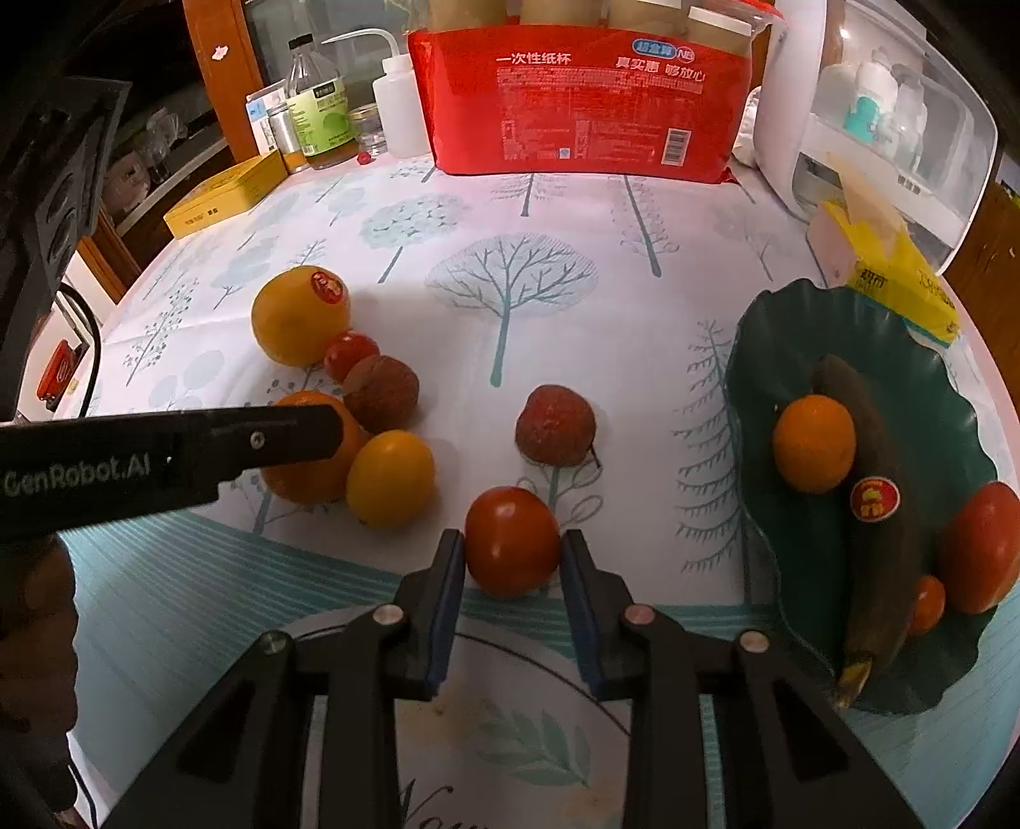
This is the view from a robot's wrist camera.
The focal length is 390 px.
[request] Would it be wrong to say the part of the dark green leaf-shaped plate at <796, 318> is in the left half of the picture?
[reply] yes
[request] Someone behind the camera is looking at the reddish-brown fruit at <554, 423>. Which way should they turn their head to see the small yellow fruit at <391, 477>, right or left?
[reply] left
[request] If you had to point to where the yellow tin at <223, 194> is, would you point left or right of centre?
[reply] left
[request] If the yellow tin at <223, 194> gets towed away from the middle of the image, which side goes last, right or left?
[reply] right
